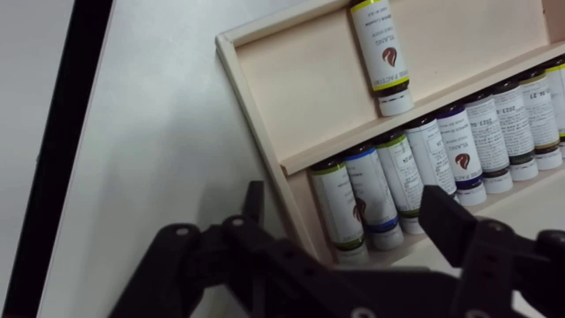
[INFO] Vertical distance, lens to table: 225 millimetres
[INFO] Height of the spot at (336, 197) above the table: 20 millimetres
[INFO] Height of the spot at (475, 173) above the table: 24 millimetres
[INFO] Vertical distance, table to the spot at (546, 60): 24 millimetres
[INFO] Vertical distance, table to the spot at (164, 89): 0 millimetres
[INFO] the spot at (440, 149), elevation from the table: 24 millimetres
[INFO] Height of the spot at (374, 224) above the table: 25 millimetres
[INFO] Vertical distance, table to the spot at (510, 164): 19 millimetres
